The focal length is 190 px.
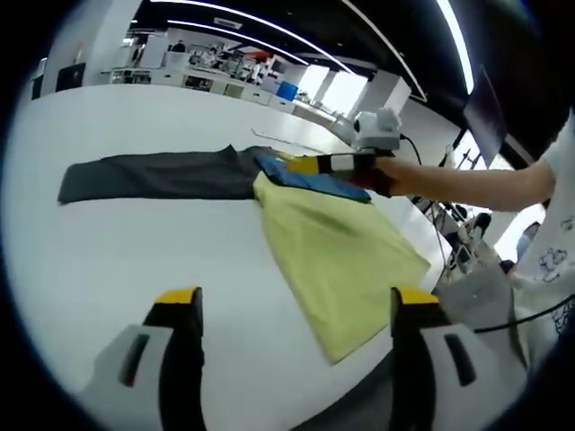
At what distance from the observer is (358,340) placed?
168 mm

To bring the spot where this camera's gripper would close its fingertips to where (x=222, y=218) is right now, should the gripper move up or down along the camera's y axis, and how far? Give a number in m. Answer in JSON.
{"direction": "up", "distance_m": 0.040}

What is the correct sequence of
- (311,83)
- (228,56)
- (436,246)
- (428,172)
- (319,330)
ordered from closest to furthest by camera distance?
1. (319,330)
2. (428,172)
3. (436,246)
4. (228,56)
5. (311,83)

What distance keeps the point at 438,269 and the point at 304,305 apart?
45.9 cm

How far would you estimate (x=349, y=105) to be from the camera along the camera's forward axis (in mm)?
5243

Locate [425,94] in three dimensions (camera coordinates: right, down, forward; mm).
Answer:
(3475, -3077, 3440)

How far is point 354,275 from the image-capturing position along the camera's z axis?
248mm

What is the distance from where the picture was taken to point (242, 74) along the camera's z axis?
4623 mm

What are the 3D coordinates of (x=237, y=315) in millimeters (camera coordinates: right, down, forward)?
(-51, 94, 144)

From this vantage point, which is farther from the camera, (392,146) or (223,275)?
(392,146)

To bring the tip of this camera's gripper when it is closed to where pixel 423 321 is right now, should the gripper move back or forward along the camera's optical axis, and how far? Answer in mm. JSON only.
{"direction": "back", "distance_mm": 62}

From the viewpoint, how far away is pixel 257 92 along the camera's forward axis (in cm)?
207.2

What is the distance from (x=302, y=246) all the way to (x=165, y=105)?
2.034ft

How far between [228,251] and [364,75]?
265.94 inches

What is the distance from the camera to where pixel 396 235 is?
418mm

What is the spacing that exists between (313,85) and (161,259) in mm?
7736

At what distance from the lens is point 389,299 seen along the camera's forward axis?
23.8cm

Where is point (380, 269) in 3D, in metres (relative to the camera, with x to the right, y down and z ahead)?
(0.144, 0.101, 0.285)

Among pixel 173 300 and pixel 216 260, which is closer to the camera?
pixel 173 300

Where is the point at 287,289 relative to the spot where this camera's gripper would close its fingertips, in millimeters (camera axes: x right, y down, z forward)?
(-5, 34, 66)

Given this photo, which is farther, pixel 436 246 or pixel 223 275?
pixel 436 246

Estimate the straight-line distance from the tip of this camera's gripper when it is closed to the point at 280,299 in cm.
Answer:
6.7

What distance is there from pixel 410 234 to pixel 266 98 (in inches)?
95.14

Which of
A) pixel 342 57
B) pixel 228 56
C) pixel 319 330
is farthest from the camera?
pixel 342 57

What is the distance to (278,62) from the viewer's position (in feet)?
13.886

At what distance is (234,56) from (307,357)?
6.428 metres

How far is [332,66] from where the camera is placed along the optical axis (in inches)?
215.78
